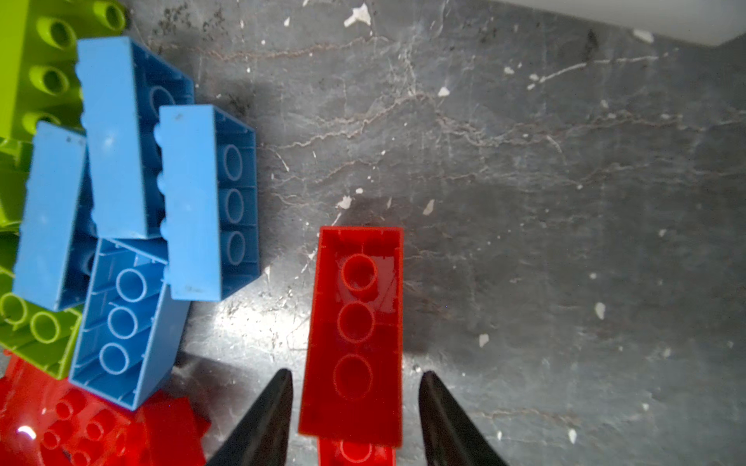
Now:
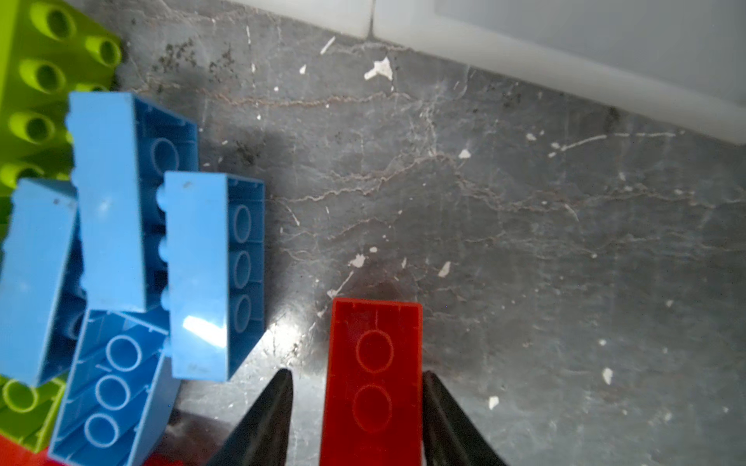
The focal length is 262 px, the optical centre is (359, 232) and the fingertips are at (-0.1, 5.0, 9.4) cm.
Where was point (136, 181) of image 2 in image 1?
[136, 116]
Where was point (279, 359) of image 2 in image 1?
[275, 301]
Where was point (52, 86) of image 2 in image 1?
[64, 42]
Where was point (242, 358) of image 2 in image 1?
[236, 288]
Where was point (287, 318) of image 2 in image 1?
[281, 261]
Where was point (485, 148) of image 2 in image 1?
[464, 84]
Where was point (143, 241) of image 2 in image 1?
[143, 173]
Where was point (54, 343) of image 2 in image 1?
[70, 272]
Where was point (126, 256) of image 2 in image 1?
[129, 187]
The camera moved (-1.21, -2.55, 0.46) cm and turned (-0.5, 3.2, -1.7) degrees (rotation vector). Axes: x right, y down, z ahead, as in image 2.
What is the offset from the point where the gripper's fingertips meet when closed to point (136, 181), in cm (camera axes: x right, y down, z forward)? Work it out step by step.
Same point in image 1: (136, 116)
Lens distortion: small
Corrected for the turn = (136, 116) rotated by (0.5, -3.2, 1.7) degrees = (112, 100)
Shift in y = 100 − 181 = -81 px
Pixels from centre = 100 − 232 = -132 px
Depth = (focal length × move down − pixels from centre × move ahead) ÷ shift = (262 × (-2.55) − (-132) × 0.46) ÷ (-81) = (-668.1 − (-60.72)) ÷ (-81) = -607.38 ÷ (-81) = 7.5 cm
Right of the camera = (x − centre x) × depth ÷ focal length = (136 − 359) × 7.5 ÷ 262 = -6.4 cm
Down from the camera = (y − centre y) × depth ÷ focal length = (181 − 232) × 7.5 ÷ 262 = -1.5 cm
From the fingertips = (right, down, depth) − fingertips = (-6.4, -1.5, 7.5) − (-0.1, 5.0, 9.4) = (-6.3, -6.5, -1.9) cm
Is that point where the fingertips would close? no
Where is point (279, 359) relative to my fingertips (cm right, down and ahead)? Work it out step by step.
Same point in image 1: (275, 301)
Lens distortion: small
Corrected for the turn = (275, 301) rotated by (0.5, -3.2, 1.7) degrees = (257, 297)
Shift in y = 297 − 359 = -62 px
Pixels from centre = 297 − 232 = 65 px
Depth = (focal length × move down − pixels from centre × move ahead) ÷ shift = (262 × (-2.55) − 65 × 0.46) ÷ (-62) = (-668.1 − 29.9) ÷ (-62) = -698 ÷ (-62) = 11.3 cm
Right of the camera ≈ -3.4 cm
Down from the camera ≈ 5.1 cm
From the fingertips = (right, down, depth) − fingertips = (-3.4, 5.1, 11.3) − (-0.1, 5.0, 9.4) = (-3.3, 0.1, 1.9) cm
Is that point where the fingertips would close? no
